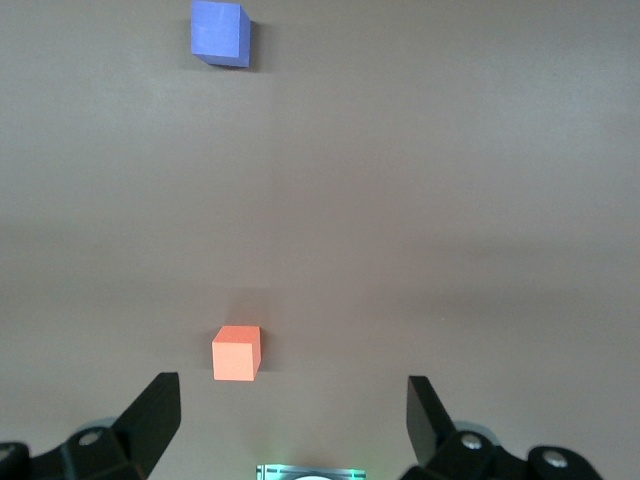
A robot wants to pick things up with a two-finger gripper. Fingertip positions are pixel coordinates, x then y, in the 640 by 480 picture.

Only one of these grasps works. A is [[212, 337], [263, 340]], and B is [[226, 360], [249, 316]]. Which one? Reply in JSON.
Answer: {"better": "A", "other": "finger_hits_object"}

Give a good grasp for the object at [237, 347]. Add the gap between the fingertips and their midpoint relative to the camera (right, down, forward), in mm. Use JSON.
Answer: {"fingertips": [[214, 332], [264, 361]], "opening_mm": 90, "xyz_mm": [-129, 165, 602]}

